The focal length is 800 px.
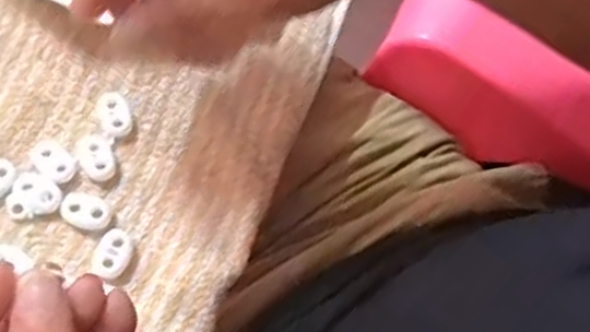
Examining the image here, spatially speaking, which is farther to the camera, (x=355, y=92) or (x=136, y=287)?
(x=355, y=92)

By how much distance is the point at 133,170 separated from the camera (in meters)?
0.368

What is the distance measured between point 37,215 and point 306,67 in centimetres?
15.3

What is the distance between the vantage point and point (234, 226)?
36.5 centimetres

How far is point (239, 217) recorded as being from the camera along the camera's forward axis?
36.7 cm

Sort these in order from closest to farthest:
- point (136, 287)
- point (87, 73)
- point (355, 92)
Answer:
point (136, 287), point (87, 73), point (355, 92)

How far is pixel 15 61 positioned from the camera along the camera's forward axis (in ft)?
1.243

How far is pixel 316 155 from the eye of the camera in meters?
0.438

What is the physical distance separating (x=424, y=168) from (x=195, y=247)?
0.145 meters

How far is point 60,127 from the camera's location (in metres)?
0.369

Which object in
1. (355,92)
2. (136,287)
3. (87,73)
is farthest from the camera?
(355,92)

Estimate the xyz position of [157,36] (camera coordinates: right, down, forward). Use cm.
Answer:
(-5.4, -5.1, 31.0)

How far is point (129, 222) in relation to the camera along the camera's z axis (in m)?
0.357

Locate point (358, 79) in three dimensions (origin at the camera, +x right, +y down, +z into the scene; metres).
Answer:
(0.037, -0.051, 0.472)

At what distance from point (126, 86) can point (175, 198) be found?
6.3cm

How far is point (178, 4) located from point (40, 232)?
12.3cm

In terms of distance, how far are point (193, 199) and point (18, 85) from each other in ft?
0.331

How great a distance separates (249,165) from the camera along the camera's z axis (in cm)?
38.0

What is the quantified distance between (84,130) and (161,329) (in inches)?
3.96

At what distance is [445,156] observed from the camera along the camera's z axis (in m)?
0.440

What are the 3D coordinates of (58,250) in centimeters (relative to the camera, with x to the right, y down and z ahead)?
(-10.5, 3.8, 34.6)
